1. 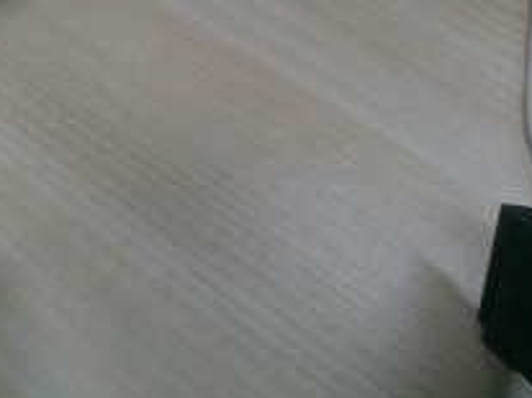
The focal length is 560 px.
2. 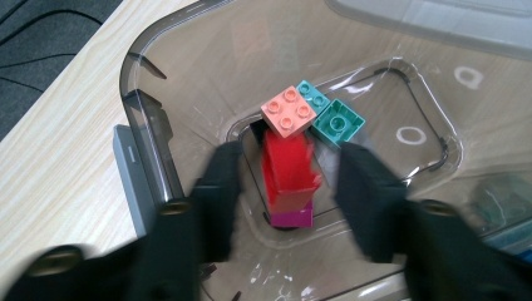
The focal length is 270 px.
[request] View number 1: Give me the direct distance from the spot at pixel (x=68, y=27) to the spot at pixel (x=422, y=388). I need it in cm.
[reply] 10.1 centimeters
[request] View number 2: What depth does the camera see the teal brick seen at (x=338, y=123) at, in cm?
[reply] 23.7 centimeters
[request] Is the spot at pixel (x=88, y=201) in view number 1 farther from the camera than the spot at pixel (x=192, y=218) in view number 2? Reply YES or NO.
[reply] YES
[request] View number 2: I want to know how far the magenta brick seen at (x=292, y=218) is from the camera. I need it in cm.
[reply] 20.7 centimeters
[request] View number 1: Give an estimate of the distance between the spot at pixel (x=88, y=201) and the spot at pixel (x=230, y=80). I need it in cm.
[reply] 4.0 centimeters
